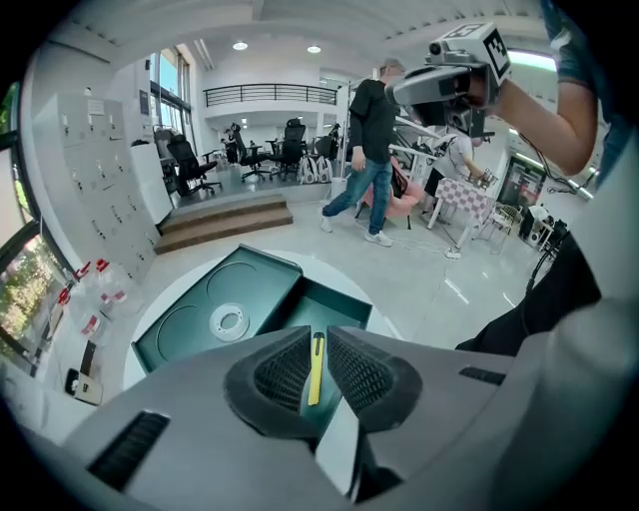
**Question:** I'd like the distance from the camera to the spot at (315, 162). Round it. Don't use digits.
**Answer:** Two hundred fifty-eight centimetres.

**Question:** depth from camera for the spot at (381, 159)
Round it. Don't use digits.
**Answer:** One hundred twenty-eight centimetres.

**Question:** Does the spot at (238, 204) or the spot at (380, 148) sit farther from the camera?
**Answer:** The spot at (238, 204).

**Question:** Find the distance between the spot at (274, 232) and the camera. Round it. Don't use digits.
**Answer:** One hundred ninety-four centimetres.

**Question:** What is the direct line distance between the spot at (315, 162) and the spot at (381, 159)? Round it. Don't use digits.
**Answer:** One hundred sixty-seven centimetres.

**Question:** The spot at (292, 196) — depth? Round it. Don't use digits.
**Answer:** Two hundred sixty-five centimetres.

